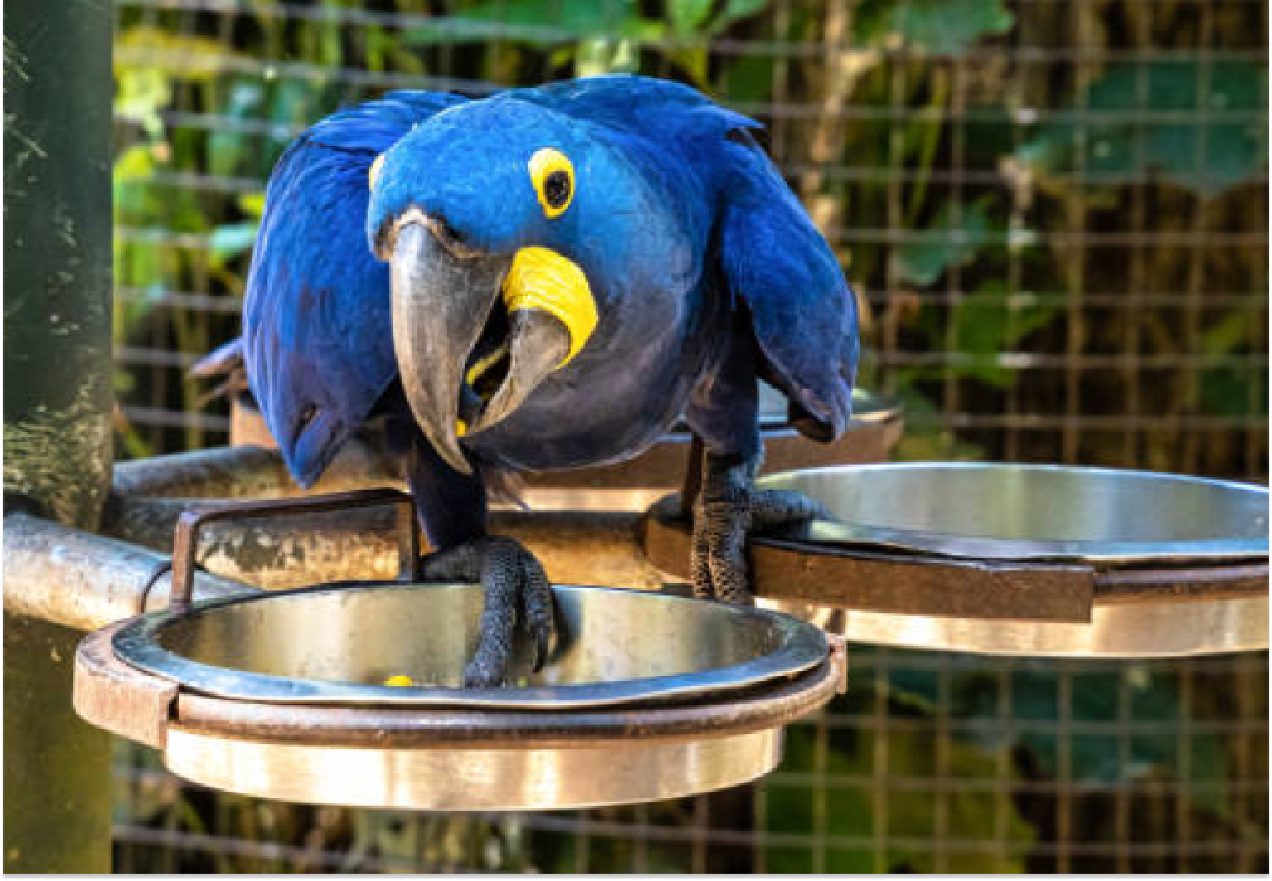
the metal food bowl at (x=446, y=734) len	24.0 cm
